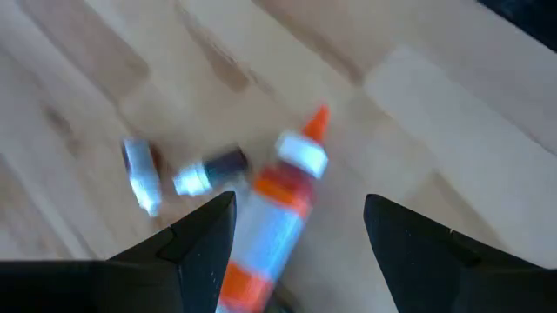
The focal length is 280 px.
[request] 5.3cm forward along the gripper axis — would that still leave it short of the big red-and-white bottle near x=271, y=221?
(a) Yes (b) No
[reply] b
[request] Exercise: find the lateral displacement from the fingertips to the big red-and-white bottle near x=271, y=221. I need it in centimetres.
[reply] 1.5cm left
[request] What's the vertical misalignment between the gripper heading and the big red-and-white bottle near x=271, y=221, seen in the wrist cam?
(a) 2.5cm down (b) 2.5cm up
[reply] a
